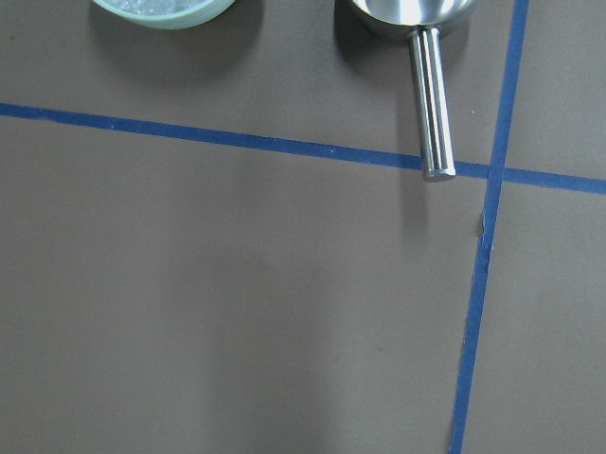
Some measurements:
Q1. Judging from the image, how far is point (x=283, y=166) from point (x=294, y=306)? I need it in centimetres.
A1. 10.4

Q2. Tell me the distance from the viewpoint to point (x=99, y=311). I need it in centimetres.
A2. 33.6

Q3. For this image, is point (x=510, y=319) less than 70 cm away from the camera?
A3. Yes.

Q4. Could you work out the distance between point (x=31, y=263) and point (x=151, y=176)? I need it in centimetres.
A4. 11.8

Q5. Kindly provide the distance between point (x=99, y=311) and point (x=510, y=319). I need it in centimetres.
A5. 30.5

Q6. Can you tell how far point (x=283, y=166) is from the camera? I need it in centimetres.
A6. 32.5

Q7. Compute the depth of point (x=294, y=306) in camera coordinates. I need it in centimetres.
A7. 32.4

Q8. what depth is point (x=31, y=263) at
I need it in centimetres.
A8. 34.1

